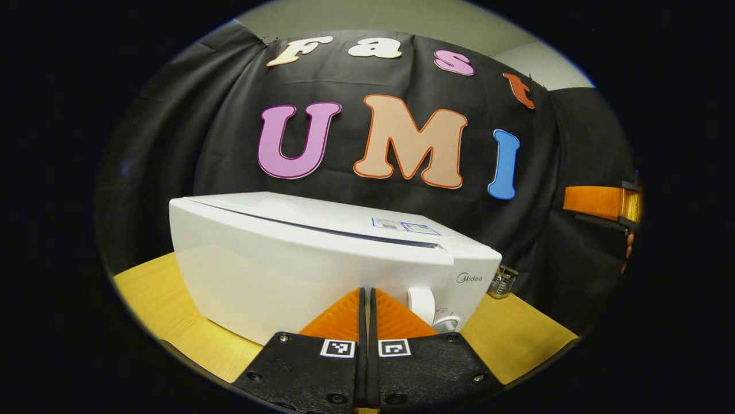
| farther from camera (the point at (233, 176) vs the knobs at (422, 305)) | the point at (233, 176) |
| deeper of the point at (243, 123) and the microwave at (321, 264) | the point at (243, 123) |
| the point at (227, 219) z distance from camera | 5.2 in |
| nearer item, the point at (379, 333) vs the point at (370, 239) | the point at (379, 333) |
| Euclidean the point at (233, 176)–the microwave at (321, 264) | 25.2 in |
| the point at (456, 181) z-depth | 20.2 in |
| depth reading for the point at (324, 260) | 5.3 in |
